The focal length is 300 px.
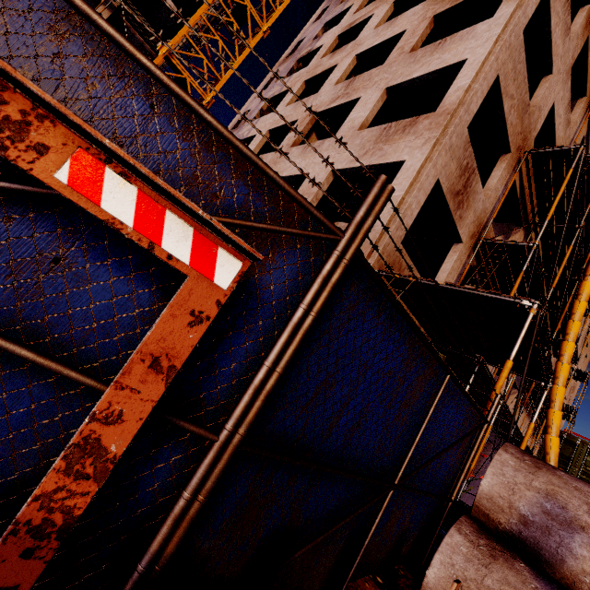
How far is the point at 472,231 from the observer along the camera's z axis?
998cm

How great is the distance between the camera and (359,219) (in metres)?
1.52

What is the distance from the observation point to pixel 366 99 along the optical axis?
1137 centimetres

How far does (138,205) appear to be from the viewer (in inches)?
35.3

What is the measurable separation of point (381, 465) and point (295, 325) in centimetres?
180

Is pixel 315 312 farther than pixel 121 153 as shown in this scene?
Yes

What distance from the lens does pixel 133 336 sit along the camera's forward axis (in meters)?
1.24

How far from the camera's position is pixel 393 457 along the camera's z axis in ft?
8.44

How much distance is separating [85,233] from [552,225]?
16927mm

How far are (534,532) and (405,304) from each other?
200 inches

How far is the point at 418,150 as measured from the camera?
7895mm

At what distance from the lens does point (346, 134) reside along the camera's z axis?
10.9 m

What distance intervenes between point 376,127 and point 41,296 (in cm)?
1099

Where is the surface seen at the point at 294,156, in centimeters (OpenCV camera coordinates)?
(-2, -597, 1270)

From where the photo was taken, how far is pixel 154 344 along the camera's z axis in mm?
940

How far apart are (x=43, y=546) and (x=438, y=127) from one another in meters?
9.88

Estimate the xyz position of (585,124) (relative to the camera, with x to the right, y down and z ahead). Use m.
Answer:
(15.14, -8.86, 15.36)

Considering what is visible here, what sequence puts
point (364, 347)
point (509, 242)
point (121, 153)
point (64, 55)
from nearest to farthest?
1. point (121, 153)
2. point (64, 55)
3. point (364, 347)
4. point (509, 242)

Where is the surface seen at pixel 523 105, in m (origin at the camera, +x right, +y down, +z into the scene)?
(7.86, -6.53, 10.16)

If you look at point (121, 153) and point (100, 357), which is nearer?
point (121, 153)

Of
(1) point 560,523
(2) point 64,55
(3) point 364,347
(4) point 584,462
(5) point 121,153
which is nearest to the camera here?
(5) point 121,153

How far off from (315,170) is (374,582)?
10.9m

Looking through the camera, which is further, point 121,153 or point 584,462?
point 584,462
